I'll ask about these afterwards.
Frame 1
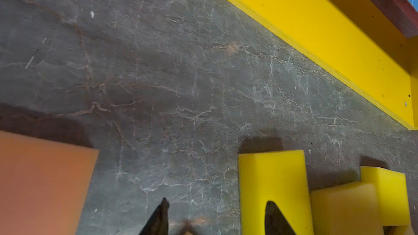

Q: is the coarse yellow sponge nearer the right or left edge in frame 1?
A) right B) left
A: A)
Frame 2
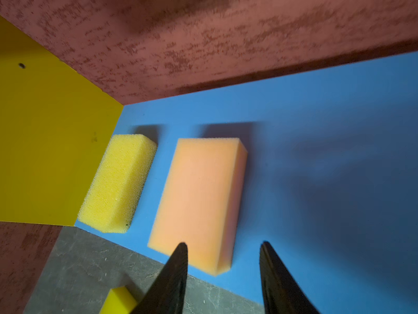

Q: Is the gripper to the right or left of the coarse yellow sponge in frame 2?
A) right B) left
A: A)
